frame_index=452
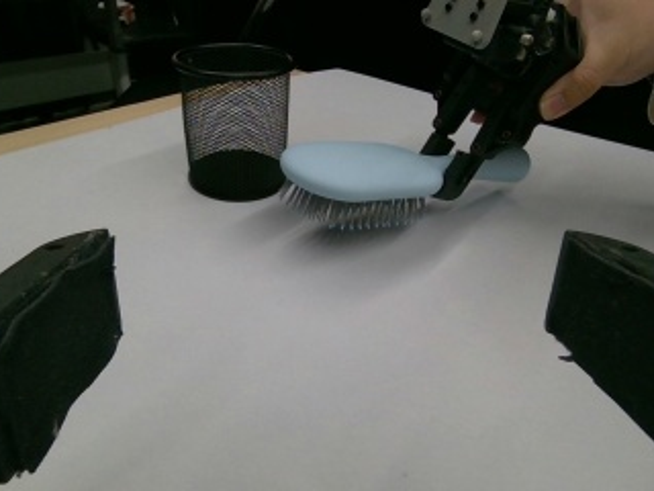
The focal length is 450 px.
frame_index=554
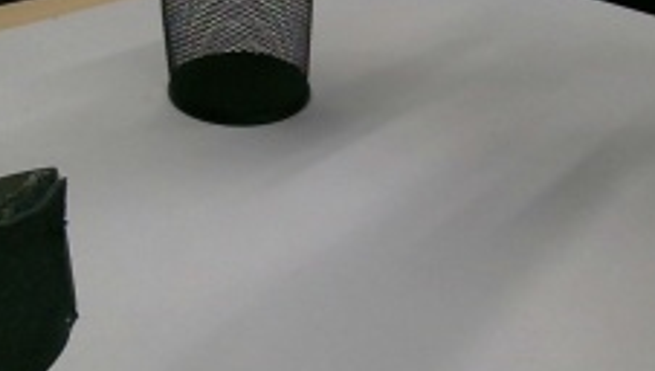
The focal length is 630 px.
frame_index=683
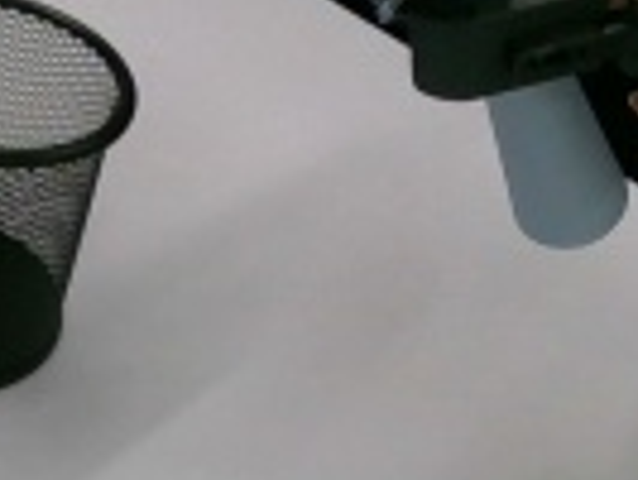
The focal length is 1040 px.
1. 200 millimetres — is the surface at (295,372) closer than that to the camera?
no
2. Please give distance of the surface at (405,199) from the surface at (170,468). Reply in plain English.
The straight-line distance between the surface at (405,199) and the surface at (170,468) is 218 millimetres.
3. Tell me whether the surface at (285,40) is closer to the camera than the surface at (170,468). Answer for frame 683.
no
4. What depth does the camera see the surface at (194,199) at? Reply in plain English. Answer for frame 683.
From the lens, the surface at (194,199) is about 446 millimetres away.
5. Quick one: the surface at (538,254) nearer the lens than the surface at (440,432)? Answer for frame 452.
no
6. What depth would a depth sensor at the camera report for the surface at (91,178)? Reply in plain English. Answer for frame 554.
The surface at (91,178) sits 298 millimetres from the camera.
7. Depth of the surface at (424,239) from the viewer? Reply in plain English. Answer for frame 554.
The distance from the camera to the surface at (424,239) is 279 millimetres.
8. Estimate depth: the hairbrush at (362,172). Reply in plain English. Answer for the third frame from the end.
The camera sees the hairbrush at (362,172) at a depth of 289 millimetres.
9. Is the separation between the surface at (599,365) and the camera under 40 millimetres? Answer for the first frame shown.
no
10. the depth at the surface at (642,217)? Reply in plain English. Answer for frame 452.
The z-distance from the camera to the surface at (642,217) is 392 millimetres.
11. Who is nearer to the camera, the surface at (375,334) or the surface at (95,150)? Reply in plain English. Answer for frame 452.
Of the surface at (375,334) and the surface at (95,150), the shallower in depth is the surface at (375,334).
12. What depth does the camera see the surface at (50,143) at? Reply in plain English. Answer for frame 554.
Along the camera's viewing axis, the surface at (50,143) is 318 millimetres out.
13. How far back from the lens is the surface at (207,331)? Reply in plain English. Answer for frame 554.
In camera coordinates, the surface at (207,331) has a depth of 227 millimetres.
